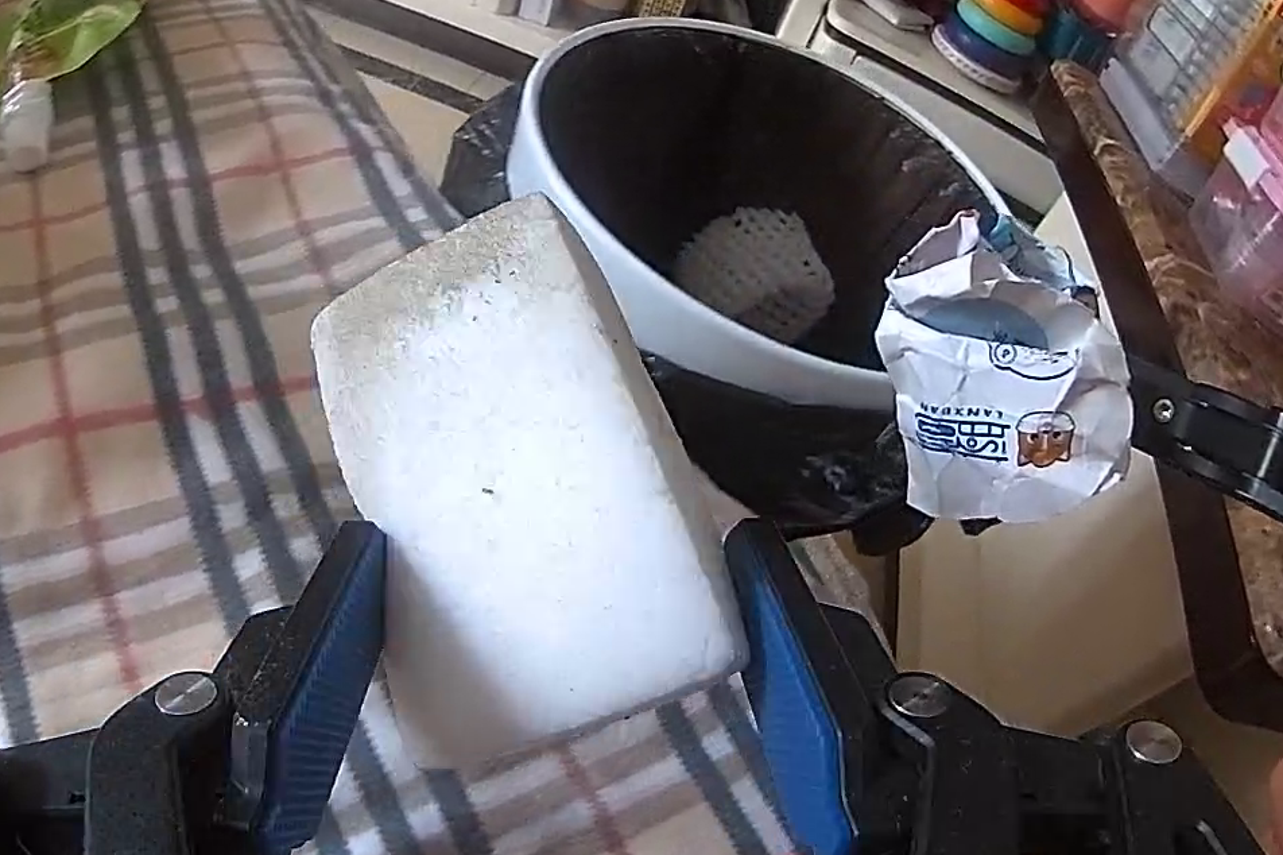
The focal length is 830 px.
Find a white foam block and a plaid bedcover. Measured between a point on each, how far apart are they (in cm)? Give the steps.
White foam block: at (496, 418), depth ~ 11.4 cm
Plaid bedcover: at (33, 486), depth ~ 16.1 cm
Offset in the image plane ~ 11.3 cm
Depth offset = 16.1 - 11.4 = 4.7 cm
Straight-line distance = sqrt(offset in the image plane**2 + depth offset**2) = sqrt(11.3**2 + 4.7**2) = 12.2 cm
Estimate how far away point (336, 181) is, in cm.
24.8
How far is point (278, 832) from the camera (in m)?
0.07
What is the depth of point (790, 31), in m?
1.08
